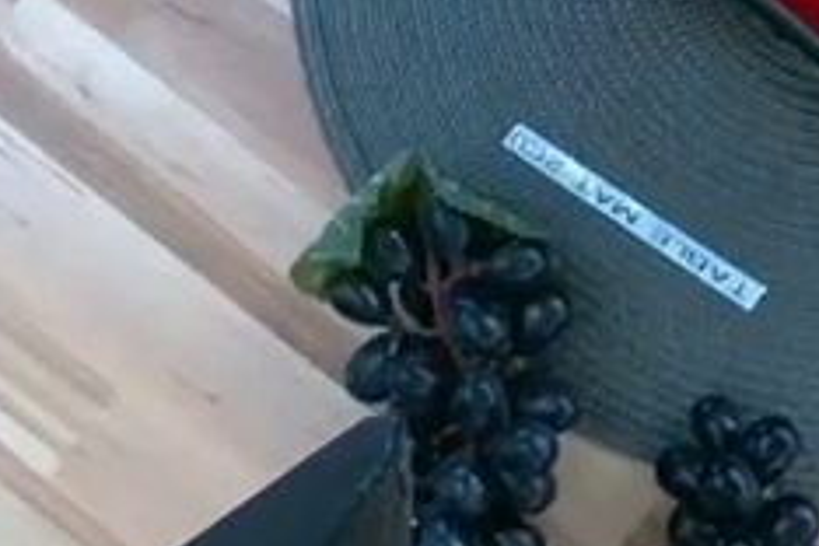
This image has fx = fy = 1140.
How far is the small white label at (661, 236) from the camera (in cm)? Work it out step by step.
Physical span ≈ 10.0 cm
Edges: (506, 133), (757, 300)
Span in pixels = √((757 − 506)² + (300 − 133)²) = 301 px
Depth = focal length × physical span / span in pixels = 1140 × 10.0 / 301 = 37.9 cm
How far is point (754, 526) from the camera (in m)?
0.328
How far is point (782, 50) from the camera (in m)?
0.378
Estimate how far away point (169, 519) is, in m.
0.384
